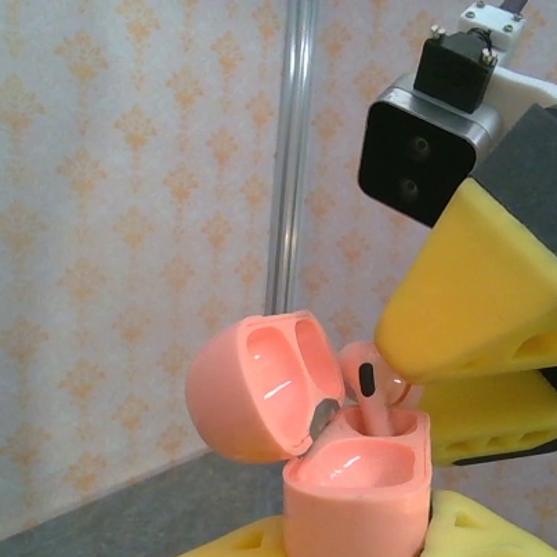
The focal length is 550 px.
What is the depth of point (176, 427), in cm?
81.6
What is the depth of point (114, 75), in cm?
62.1
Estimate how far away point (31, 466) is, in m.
0.63
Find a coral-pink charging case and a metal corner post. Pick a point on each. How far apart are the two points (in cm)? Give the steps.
Coral-pink charging case: at (266, 408), depth ≈ 8.0 cm
Metal corner post: at (288, 199), depth ≈ 88.0 cm
Difference across the image ≈ 24.0 cm
Depth difference = 88.0 - 8.0 = 80.0 cm
Distance = √(difference across the image² + depth difference²) = √(24.0² + 80.0²) = 83.5 cm
